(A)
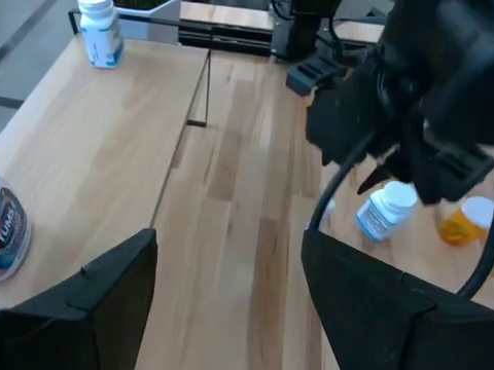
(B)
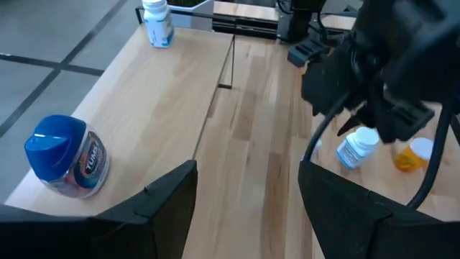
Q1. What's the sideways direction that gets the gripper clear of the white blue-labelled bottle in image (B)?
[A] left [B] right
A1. B

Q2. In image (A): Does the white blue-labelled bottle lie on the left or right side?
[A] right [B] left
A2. B

